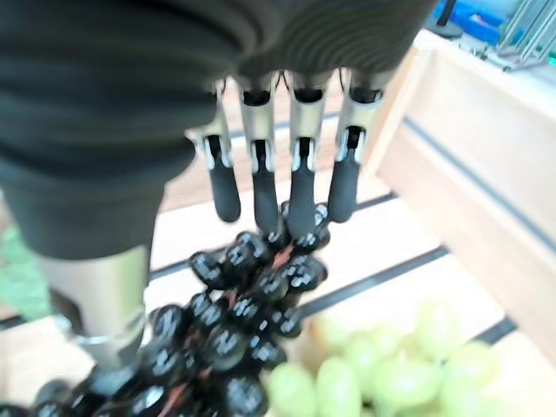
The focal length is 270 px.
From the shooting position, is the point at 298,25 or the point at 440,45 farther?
the point at 440,45

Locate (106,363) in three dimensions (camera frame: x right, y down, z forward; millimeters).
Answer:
(-49, 44, 85)

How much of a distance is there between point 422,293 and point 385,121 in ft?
0.595

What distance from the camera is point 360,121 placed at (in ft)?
0.387

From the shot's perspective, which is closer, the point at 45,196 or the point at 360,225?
the point at 45,196

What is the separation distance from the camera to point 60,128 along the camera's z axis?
0.043 meters

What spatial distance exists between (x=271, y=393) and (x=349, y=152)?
11.7 centimetres

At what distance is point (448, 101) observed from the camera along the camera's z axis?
0.252 metres

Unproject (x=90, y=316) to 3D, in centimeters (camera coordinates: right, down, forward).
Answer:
(-4.5, 2.5, 7.1)

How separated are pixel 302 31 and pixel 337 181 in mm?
79

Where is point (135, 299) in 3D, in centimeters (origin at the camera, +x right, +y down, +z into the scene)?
(-3.5, 2.1, 7.5)

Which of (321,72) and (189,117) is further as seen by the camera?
(321,72)

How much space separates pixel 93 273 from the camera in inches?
2.47

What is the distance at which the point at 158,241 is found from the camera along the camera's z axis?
252mm

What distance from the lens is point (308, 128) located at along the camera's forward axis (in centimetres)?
12.5

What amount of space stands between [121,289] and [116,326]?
0.047 ft

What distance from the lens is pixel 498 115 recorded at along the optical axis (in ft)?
0.717

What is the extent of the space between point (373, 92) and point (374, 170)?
254 mm

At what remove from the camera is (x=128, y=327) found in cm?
7.9

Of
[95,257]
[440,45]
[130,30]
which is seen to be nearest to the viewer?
[130,30]

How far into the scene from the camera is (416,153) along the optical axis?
0.965ft

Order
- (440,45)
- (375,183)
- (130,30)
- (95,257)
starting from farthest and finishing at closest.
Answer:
(375,183) > (440,45) > (95,257) > (130,30)

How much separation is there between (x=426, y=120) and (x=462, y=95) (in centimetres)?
3.8
